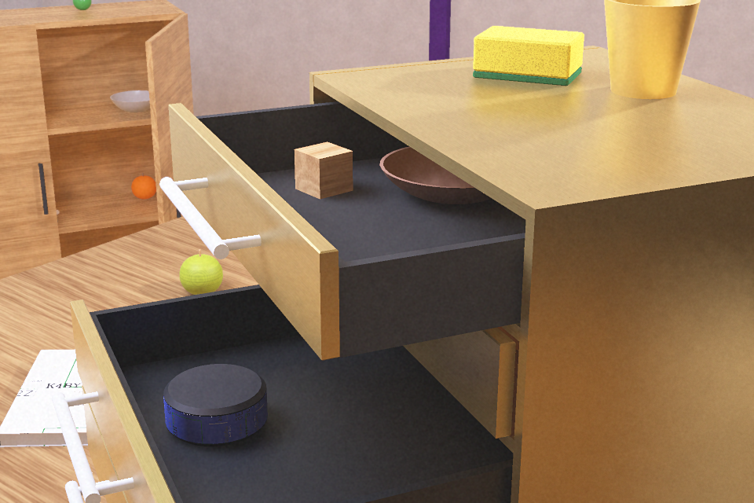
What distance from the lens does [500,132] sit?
0.86 meters

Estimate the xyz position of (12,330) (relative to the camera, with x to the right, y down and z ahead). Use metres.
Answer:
(-0.494, 0.107, 1.531)

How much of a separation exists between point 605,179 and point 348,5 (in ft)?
11.27

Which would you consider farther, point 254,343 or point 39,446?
point 39,446

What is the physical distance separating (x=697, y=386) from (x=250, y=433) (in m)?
0.36

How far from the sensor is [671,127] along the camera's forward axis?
87.0 cm

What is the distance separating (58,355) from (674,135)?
87.6 centimetres

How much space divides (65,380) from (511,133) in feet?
2.43

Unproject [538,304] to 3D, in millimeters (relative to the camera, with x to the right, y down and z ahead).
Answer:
(103, 34, 722)

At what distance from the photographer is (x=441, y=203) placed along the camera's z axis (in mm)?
952

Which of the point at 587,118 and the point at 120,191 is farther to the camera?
the point at 120,191

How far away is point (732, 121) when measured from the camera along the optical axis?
887 millimetres

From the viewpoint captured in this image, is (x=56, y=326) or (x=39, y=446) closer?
(x=39, y=446)

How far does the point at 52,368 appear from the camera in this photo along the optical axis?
4.568ft

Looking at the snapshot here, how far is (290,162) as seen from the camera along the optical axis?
1037 millimetres

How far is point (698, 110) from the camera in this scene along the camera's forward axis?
0.92 m

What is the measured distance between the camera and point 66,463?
1.23m
